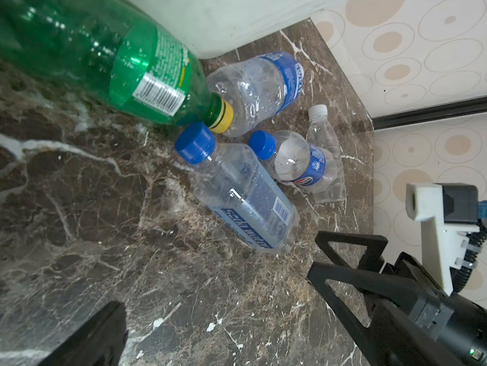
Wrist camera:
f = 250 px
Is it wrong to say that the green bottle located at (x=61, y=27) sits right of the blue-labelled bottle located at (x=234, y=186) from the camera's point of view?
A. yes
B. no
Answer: A.
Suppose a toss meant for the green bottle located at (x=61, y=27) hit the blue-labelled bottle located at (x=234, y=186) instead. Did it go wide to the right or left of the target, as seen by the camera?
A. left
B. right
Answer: B.
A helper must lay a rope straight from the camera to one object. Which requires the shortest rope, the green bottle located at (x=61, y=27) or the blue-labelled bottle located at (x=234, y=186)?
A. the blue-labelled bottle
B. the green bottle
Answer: B.
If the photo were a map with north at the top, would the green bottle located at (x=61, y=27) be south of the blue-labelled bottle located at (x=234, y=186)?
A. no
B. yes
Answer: A.
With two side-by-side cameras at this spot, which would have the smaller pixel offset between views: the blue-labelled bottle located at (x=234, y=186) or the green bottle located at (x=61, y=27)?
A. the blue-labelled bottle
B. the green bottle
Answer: A.
